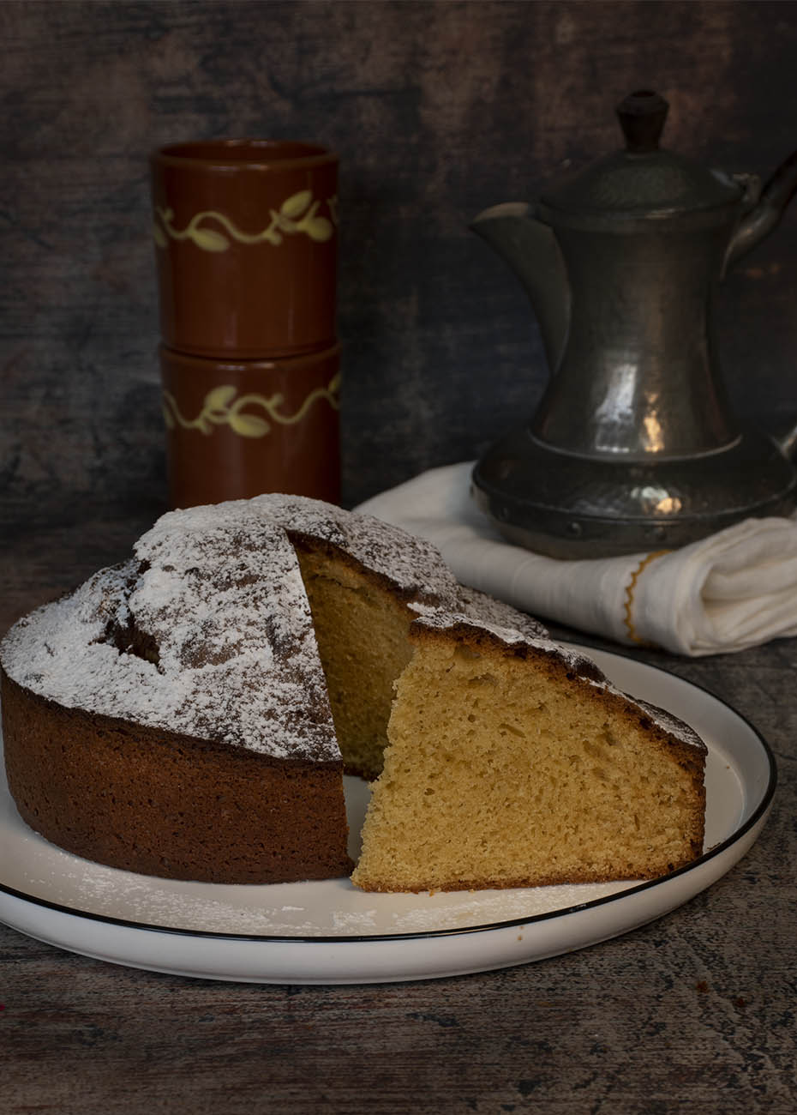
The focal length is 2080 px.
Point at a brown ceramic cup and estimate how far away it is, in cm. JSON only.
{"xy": [247, 246], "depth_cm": 90.4}
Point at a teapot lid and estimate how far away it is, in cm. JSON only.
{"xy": [640, 177], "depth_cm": 86.5}
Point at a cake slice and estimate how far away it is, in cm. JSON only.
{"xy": [523, 773], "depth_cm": 69.2}
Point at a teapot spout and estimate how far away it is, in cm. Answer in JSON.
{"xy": [533, 267], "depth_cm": 90.4}
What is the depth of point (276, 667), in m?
0.698
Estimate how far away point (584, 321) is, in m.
0.889
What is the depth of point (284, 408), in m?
0.930
